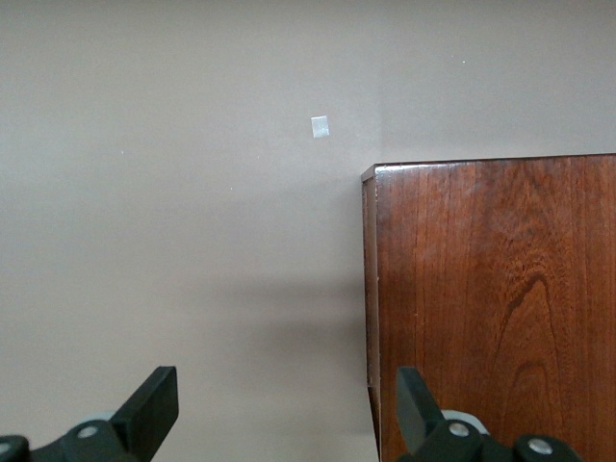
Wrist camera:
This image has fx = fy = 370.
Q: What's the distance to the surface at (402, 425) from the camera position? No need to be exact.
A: Around 14 centimeters.
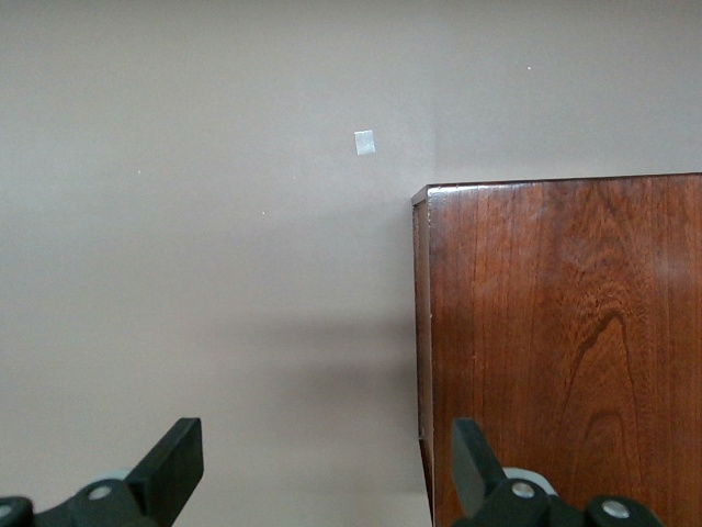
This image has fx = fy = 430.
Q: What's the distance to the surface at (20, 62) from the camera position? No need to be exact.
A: Around 57 centimeters.
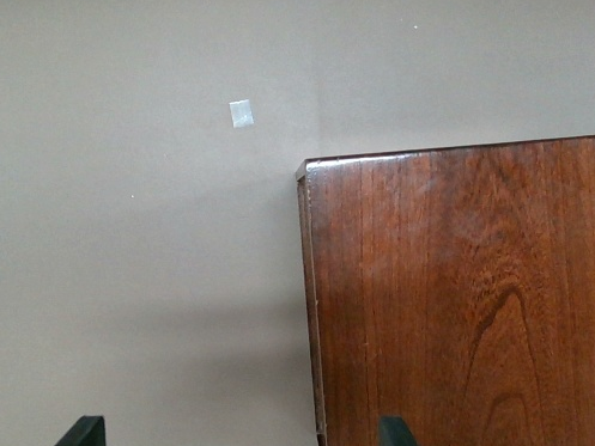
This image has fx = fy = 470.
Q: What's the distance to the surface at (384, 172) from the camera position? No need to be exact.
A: Around 37 centimeters.
